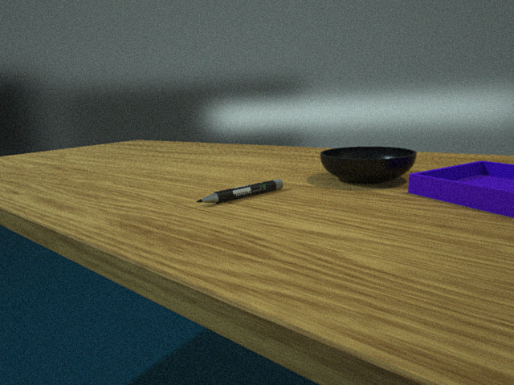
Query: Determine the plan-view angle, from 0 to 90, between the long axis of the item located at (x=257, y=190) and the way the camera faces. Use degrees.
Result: 55 degrees.
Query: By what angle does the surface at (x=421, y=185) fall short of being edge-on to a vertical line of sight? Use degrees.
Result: 0 degrees.
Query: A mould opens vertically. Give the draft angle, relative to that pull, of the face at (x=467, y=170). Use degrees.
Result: 0 degrees.
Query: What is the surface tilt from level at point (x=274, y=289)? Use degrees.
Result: 0 degrees.
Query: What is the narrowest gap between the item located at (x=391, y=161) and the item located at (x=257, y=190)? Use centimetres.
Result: 7.0 centimeters.
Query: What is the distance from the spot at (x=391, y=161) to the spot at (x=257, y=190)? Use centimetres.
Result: 17.6 centimeters.
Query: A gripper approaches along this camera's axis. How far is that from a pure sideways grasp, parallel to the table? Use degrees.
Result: 14 degrees.
